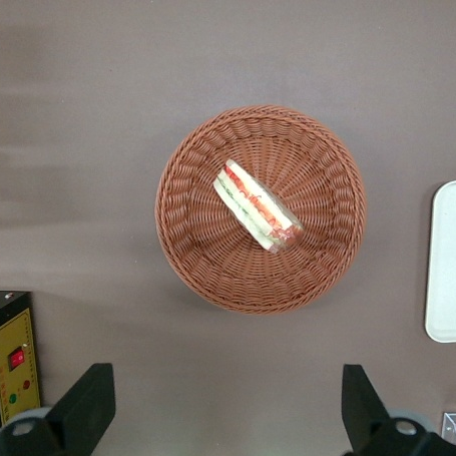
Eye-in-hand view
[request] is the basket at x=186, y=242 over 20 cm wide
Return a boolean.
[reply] True
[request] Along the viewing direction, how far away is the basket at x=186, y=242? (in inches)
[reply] The depth is 23 in.
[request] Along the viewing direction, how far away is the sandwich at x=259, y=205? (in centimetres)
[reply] I'd estimate 49 cm.
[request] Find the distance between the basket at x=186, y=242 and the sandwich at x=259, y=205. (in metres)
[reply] Best guess: 0.15 m.
